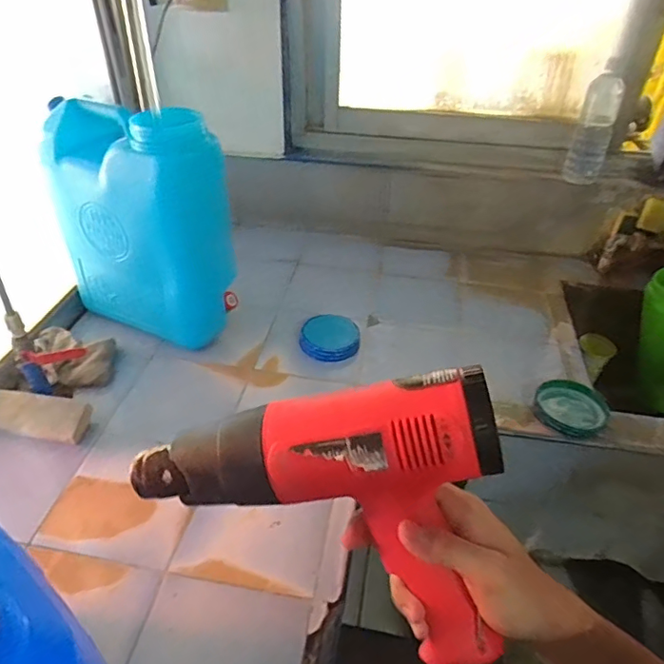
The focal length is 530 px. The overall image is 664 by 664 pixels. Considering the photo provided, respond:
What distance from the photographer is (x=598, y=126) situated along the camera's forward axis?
3.986ft

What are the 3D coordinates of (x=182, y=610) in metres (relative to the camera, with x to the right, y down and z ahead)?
(-0.187, 0.348, 0.668)

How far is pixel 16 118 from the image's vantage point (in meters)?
0.918

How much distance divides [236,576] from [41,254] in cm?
70.5

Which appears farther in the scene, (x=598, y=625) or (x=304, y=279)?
(x=304, y=279)

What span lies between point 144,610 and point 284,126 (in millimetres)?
1086

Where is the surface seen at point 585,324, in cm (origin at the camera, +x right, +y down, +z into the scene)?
(64.6, -1.8, 136.4)

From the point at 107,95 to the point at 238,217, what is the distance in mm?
389

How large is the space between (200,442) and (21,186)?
2.703 feet

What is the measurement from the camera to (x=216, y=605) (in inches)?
26.42

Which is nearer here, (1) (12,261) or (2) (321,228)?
(1) (12,261)

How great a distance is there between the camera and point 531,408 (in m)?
0.948

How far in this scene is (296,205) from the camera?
4.584 ft

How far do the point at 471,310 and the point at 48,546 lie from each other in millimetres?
901

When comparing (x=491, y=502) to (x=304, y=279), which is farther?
(x=304, y=279)

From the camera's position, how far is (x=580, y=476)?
0.969 meters

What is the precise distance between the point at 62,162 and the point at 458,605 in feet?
2.921

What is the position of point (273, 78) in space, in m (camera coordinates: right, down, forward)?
(-0.136, -0.588, 1.240)

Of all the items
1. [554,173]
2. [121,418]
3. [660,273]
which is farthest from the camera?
[554,173]

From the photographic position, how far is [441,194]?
1458 millimetres

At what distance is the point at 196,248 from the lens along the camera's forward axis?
0.936 meters

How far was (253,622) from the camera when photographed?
65.5 cm

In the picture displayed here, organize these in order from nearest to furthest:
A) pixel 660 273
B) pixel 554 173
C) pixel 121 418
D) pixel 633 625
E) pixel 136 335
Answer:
1. pixel 121 418
2. pixel 136 335
3. pixel 660 273
4. pixel 554 173
5. pixel 633 625
